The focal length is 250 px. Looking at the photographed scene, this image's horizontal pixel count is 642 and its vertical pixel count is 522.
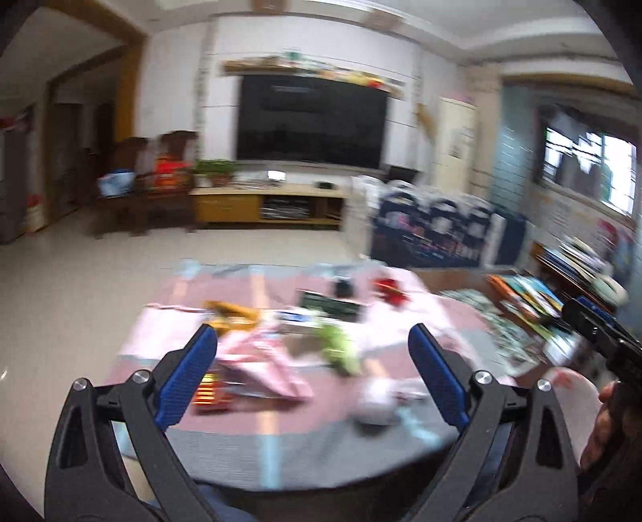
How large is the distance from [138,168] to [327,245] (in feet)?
7.629

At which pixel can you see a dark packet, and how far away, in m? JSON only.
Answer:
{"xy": [329, 305], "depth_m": 0.487}

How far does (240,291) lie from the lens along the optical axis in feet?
1.803

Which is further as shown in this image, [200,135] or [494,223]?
[200,135]

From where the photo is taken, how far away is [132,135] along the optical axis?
2038 millimetres

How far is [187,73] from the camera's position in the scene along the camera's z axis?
1.904 m

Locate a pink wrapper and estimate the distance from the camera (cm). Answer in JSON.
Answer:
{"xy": [265, 361], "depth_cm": 31.1}

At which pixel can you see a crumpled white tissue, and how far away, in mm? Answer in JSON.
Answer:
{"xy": [375, 406], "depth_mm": 246}

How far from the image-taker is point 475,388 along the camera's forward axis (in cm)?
6.1

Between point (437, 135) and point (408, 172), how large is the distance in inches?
23.06

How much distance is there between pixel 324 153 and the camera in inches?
97.74

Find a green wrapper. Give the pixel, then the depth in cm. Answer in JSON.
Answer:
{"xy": [341, 349], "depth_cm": 37.6}

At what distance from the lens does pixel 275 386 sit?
290 mm

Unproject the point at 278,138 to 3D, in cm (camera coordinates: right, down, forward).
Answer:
(-34.1, -124.9, 235.3)

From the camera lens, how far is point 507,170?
2.111 metres

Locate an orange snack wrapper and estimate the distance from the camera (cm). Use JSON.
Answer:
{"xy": [231, 313], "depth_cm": 37.4}

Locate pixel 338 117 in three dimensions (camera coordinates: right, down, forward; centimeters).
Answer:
(28.4, -149.6, 230.9)

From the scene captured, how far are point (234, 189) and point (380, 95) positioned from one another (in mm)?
1886

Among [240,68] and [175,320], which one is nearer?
[175,320]

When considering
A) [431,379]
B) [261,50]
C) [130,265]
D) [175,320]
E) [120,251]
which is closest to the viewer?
[431,379]

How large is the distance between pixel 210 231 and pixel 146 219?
0.711m

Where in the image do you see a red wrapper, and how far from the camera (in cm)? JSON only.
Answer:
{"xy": [391, 291], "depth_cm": 53.8}

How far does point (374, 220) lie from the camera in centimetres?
154.8
